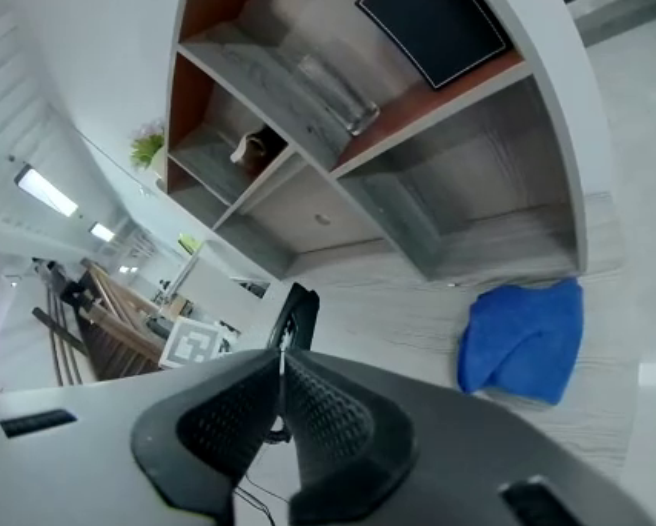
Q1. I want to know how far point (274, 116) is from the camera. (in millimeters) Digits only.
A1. 254

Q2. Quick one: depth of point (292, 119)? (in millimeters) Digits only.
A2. 270

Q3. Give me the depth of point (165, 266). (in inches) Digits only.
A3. 133.0

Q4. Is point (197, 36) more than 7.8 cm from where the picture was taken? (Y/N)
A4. Y.

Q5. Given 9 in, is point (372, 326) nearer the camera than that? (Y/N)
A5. N.

